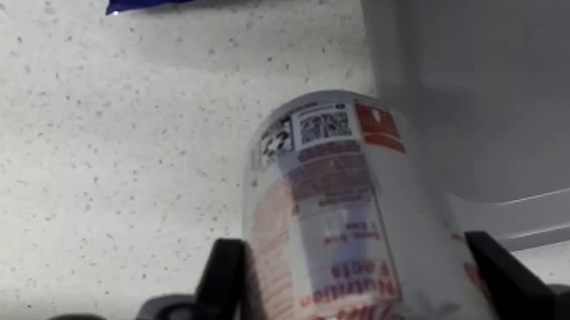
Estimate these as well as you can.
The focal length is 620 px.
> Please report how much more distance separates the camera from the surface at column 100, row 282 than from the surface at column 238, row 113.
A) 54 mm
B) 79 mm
A
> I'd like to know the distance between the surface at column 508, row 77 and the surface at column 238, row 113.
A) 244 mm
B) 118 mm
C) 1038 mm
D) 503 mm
B
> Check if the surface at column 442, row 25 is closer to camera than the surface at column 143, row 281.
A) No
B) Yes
B
